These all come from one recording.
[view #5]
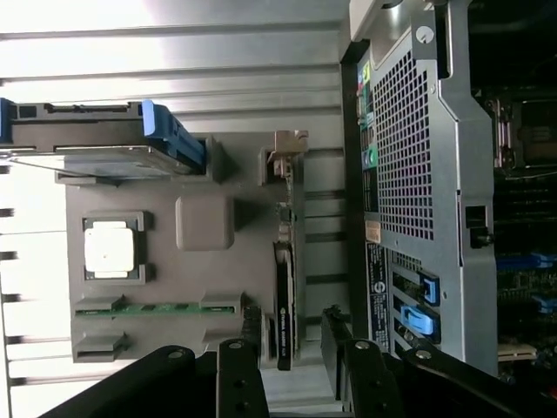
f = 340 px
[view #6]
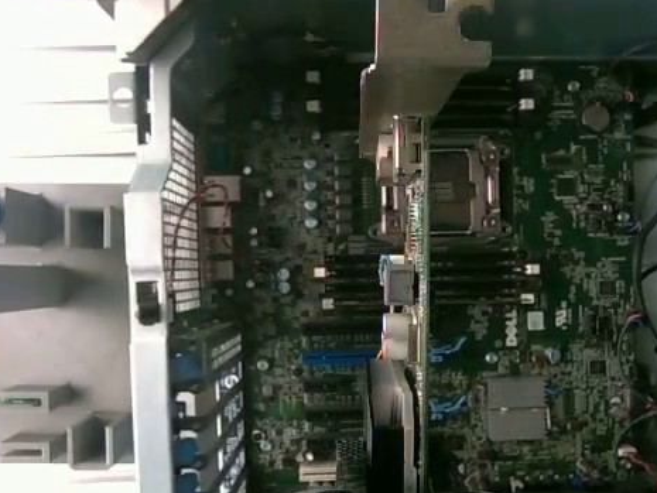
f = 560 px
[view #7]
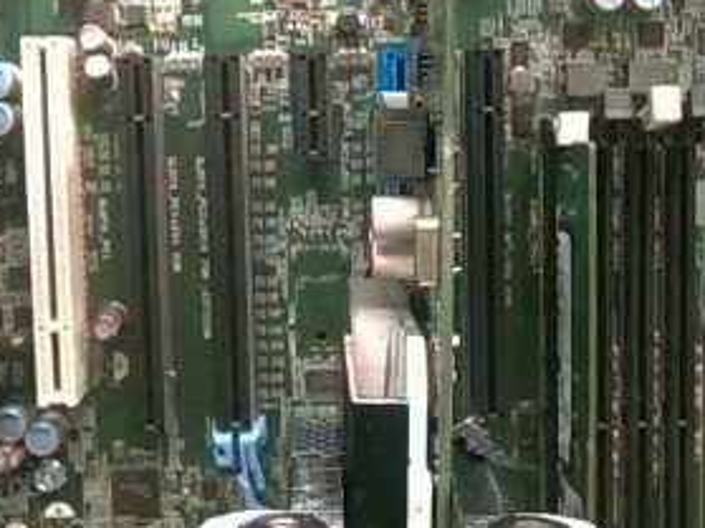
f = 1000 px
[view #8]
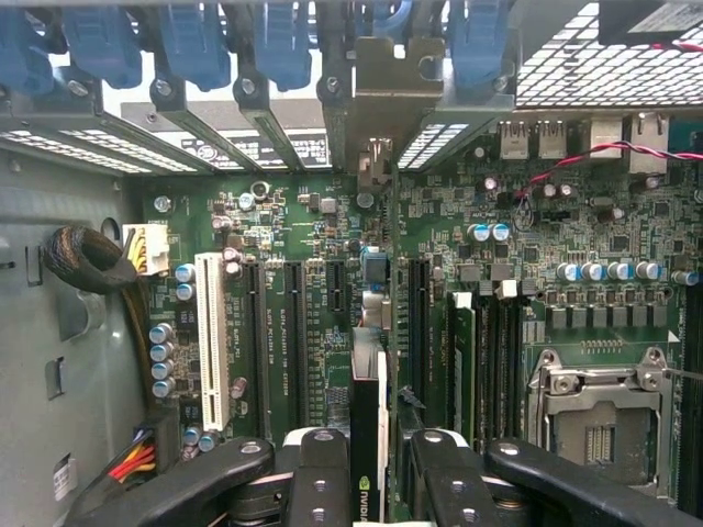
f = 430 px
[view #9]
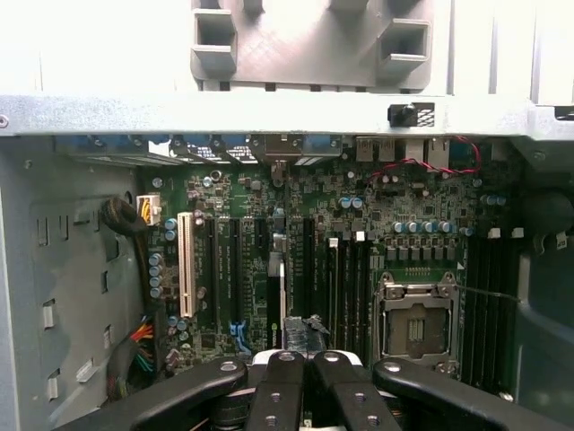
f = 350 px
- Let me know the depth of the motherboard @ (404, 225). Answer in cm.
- 29.7 cm
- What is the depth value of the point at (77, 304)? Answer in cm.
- 20.7 cm
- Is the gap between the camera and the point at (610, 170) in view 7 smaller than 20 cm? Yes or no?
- No
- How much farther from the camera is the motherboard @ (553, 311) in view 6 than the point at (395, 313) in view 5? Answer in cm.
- 8.6 cm
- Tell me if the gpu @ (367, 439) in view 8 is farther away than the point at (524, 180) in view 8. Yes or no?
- No
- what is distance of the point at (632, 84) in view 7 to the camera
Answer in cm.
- 23.9 cm
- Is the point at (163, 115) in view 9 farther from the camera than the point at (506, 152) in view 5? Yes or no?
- No
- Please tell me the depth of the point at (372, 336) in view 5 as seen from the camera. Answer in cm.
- 31.3 cm
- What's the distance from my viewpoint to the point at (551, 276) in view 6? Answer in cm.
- 39.3 cm
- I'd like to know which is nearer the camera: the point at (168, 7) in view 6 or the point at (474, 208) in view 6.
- The point at (168, 7) in view 6
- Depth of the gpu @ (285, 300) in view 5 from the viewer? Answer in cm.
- 24.5 cm
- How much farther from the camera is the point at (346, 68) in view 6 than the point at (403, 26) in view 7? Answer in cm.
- 16.6 cm
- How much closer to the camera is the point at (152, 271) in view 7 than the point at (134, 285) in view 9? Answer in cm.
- 4.5 cm
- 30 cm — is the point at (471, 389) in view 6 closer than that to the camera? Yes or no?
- No
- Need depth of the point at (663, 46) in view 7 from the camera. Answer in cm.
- 24.0 cm
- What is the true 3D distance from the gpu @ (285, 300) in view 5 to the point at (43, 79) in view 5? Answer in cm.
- 30.3 cm
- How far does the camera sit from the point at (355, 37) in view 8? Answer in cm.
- 9.8 cm
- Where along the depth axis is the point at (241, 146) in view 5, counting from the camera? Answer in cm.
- 31.8 cm
